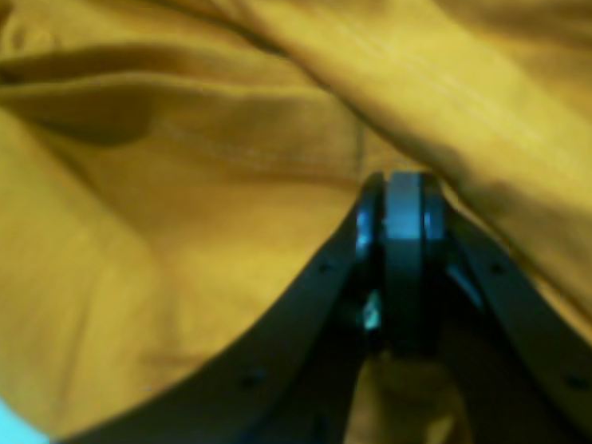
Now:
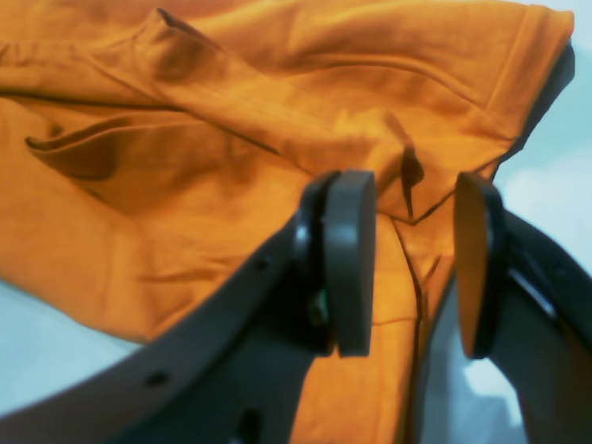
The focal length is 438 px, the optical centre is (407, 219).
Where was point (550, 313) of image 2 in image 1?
on the gripper
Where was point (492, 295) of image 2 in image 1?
on the gripper
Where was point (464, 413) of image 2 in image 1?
out of view
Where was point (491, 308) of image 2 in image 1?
on the gripper
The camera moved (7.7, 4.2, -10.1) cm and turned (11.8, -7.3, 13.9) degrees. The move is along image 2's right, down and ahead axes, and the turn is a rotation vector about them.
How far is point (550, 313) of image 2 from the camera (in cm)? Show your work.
Same point in image 1: it moves with the camera, so can't triangulate
Depth ≈ 7.2 cm
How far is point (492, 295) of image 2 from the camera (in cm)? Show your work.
Same point in image 1: it moves with the camera, so can't triangulate
Depth ≈ 9.0 cm
